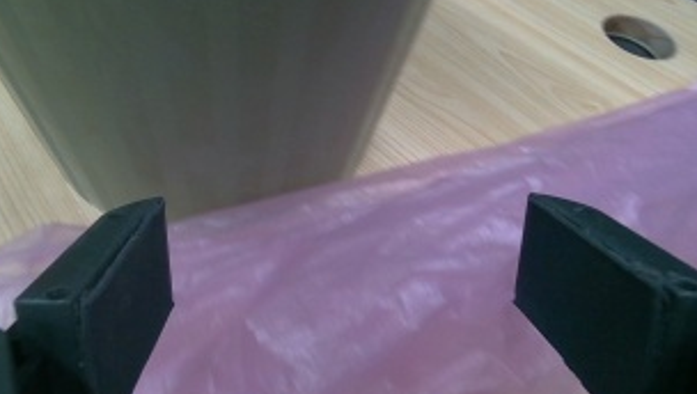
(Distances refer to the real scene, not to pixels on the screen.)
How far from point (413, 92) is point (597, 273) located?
214 millimetres

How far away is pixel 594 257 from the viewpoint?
0.270ft

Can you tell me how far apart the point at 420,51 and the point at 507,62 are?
5.5 cm

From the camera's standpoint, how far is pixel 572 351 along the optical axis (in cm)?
8.8

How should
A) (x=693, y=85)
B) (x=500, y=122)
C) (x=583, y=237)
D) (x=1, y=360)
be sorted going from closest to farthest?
(x=1, y=360)
(x=583, y=237)
(x=500, y=122)
(x=693, y=85)

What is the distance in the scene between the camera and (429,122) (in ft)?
0.893

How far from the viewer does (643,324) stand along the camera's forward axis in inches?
2.86

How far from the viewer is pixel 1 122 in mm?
221

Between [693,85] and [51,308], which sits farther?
[693,85]

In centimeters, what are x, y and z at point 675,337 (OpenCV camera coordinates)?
(4.3, 1.9, 7.0)

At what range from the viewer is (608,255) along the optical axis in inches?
3.13

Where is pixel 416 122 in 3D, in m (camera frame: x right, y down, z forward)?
(0.035, -0.040, 0.271)

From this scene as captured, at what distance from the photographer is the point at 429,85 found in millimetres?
290

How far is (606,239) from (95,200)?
0.183 meters

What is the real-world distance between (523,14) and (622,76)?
0.246 ft

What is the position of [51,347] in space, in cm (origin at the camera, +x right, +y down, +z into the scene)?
(-3.7, 1.9, 6.0)

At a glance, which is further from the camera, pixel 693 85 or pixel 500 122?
pixel 693 85

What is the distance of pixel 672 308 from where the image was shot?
2.71 inches

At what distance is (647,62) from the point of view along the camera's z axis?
338 mm

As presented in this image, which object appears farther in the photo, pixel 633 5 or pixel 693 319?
pixel 633 5

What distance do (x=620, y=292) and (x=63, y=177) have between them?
21.5 cm

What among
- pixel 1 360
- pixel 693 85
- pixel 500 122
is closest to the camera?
pixel 1 360

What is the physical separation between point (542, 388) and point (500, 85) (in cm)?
17.4
